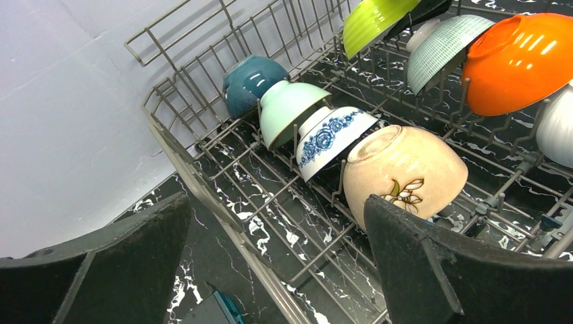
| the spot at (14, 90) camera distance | 365mm |
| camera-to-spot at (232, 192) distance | 467mm |
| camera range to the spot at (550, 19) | 272mm |
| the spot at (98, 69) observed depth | 407mm |
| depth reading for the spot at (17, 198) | 427mm |
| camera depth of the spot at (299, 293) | 348mm |
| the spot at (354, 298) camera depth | 327mm |
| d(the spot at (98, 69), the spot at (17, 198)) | 227mm |
